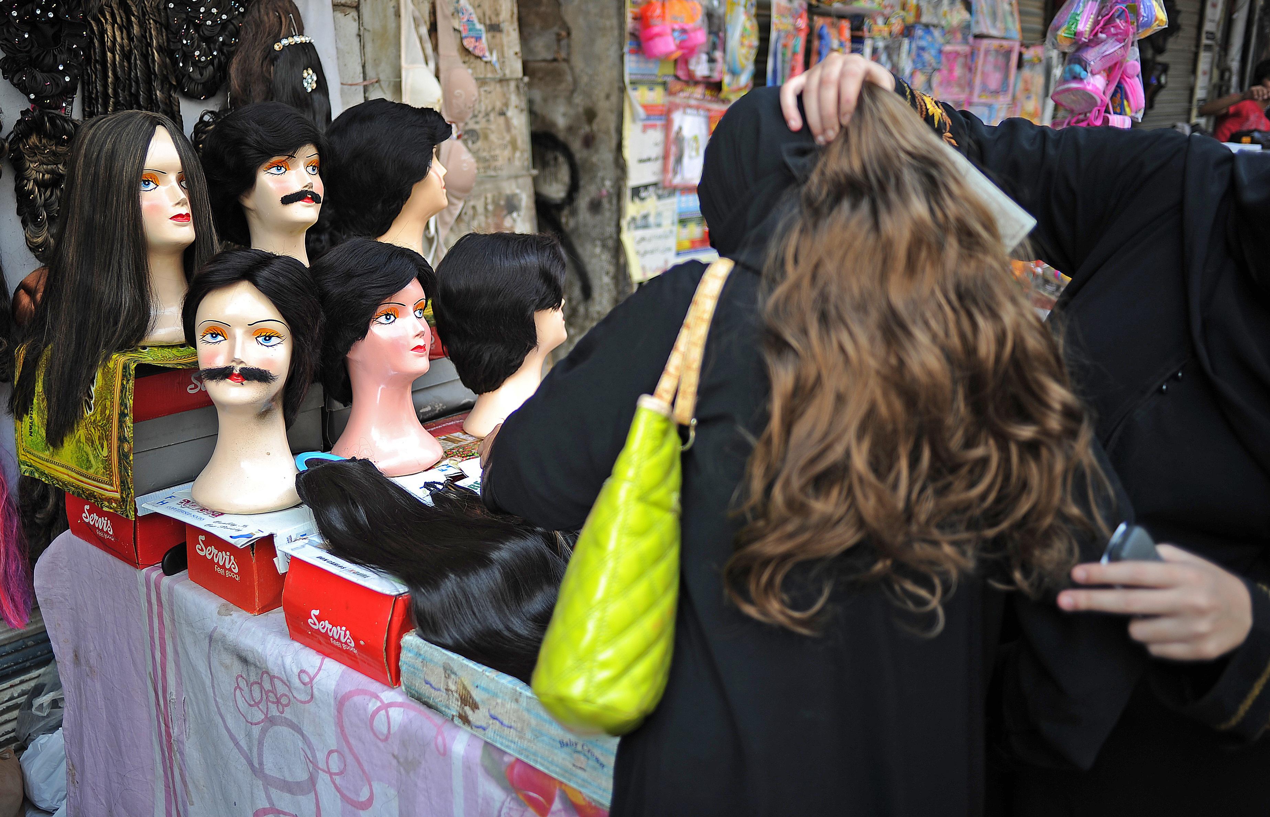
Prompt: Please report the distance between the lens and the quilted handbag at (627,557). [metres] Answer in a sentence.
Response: From the lens, the quilted handbag at (627,557) is about 0.959 m away.

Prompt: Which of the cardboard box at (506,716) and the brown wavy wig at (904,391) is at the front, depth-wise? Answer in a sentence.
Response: Looking at the cardboard box at (506,716) and the brown wavy wig at (904,391), what sits nearer the lens is the brown wavy wig.

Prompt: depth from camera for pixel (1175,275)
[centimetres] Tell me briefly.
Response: From the lens, pixel (1175,275) is about 116.2 cm away.

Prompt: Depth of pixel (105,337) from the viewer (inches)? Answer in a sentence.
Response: In this image, the depth of pixel (105,337) is roughly 71.5 in.

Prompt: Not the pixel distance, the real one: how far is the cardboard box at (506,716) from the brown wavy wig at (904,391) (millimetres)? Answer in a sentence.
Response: Taking depth into account, the cardboard box at (506,716) and the brown wavy wig at (904,391) are 726 mm apart.

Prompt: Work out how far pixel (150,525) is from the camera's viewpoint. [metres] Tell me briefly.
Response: The distance from the camera to pixel (150,525) is 1.828 m.

